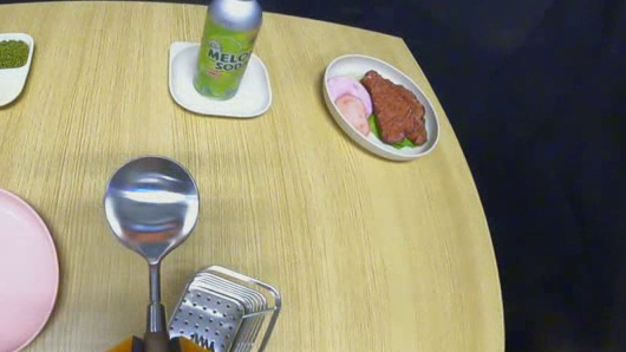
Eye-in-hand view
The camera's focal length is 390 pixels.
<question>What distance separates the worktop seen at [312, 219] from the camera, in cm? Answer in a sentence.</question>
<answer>The distance between the lens and the worktop seen at [312, 219] is 44.2 centimeters.</answer>
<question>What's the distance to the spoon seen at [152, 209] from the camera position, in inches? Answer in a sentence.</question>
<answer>The spoon seen at [152, 209] appears at a camera distance of 6.2 inches.</answer>
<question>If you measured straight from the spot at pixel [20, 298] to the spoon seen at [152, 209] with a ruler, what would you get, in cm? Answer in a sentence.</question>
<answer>Measured in 3D, the distance from the spot at pixel [20, 298] to the spoon seen at [152, 209] is 24.5 centimeters.</answer>
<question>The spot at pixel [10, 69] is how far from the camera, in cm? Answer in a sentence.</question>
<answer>The z-distance from the camera to the spot at pixel [10, 69] is 37.6 centimeters.</answer>
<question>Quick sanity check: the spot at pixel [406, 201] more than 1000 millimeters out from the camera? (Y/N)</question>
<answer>N</answer>
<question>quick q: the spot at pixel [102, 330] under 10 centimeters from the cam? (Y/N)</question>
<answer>N</answer>
